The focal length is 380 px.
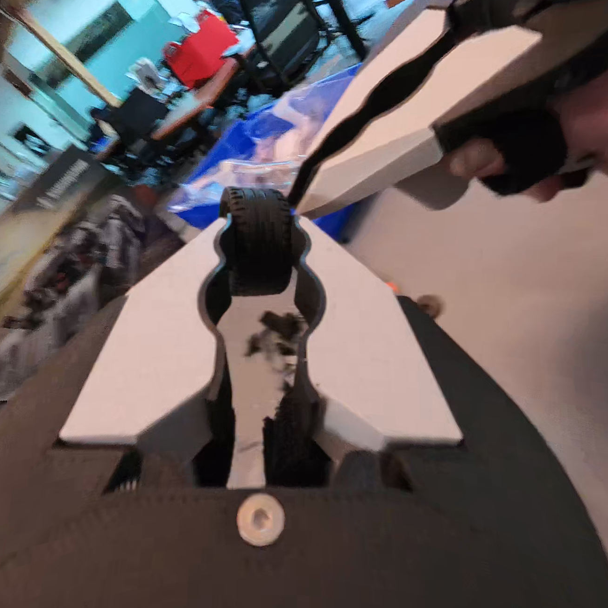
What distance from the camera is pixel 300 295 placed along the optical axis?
0.107 metres

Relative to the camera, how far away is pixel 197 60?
2188 millimetres

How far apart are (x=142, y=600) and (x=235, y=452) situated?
12.68 inches

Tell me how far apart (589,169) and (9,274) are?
547mm

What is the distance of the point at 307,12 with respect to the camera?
6.695ft

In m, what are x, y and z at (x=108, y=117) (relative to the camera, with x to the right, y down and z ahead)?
(-1.929, -1.829, 3.287)

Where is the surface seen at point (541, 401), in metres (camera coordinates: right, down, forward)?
(0.133, 0.052, 0.240)

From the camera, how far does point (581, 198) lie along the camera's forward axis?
29.2 centimetres

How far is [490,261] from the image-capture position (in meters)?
0.307

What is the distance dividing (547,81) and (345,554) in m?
0.135

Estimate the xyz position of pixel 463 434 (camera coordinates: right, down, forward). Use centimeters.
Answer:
(2.6, 2.1, 7.0)

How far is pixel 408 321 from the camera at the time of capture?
91 mm

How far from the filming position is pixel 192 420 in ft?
0.228

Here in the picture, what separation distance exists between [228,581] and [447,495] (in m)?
0.033

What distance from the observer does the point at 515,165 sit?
0.144 meters

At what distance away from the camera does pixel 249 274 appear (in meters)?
0.133
